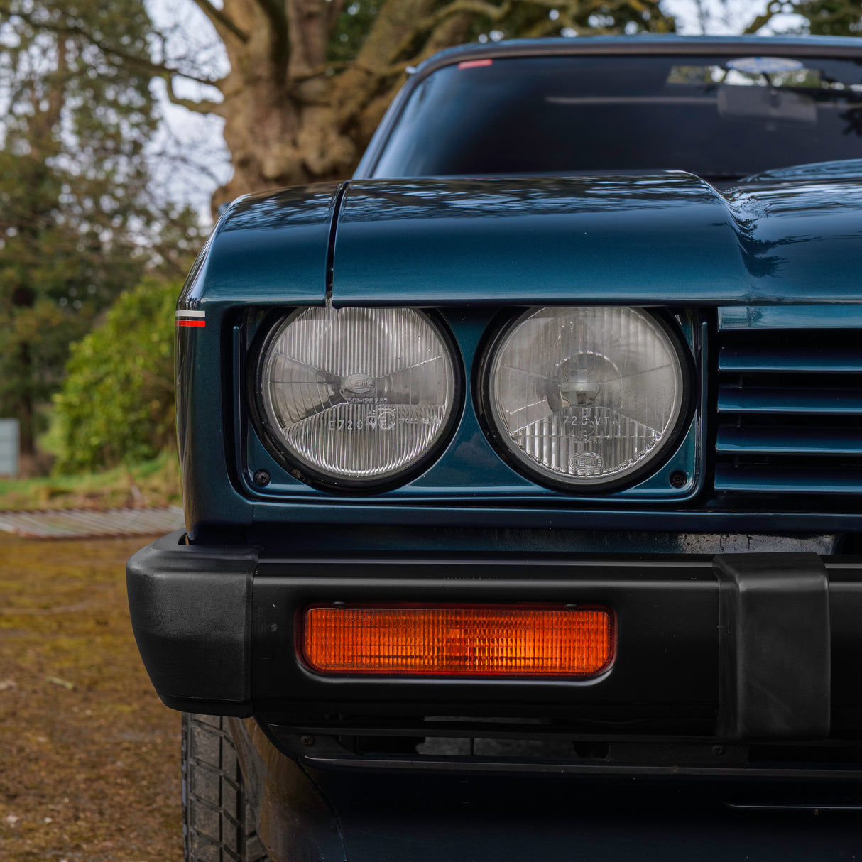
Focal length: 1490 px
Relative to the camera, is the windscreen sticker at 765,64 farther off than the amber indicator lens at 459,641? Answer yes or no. yes
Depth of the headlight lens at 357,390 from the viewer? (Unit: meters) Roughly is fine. ~1.07 m
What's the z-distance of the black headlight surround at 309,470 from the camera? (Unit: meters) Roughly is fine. ~1.07 m
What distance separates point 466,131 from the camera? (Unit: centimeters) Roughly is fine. ~161 cm
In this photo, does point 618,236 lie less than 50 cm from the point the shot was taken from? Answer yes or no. no
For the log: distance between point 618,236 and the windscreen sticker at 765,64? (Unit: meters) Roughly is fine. ~0.68 m
